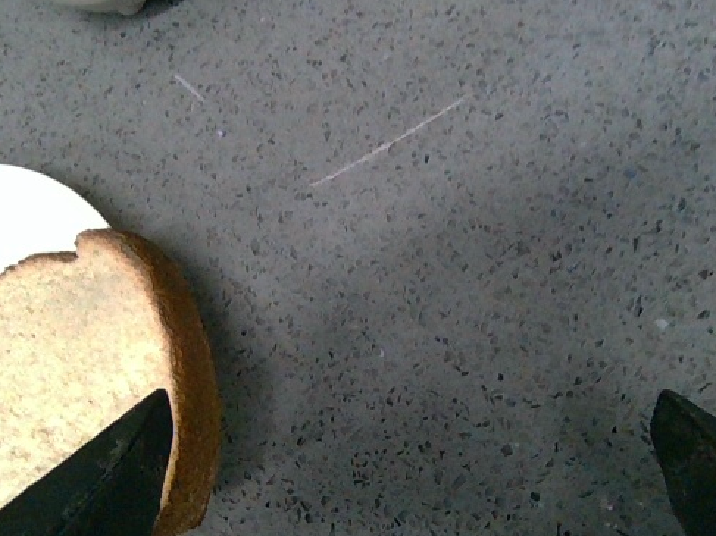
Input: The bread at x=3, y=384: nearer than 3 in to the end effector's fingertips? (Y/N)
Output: N
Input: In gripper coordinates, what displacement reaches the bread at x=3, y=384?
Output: left: 4.5 in, down: 1.9 in, forward: 2.4 in
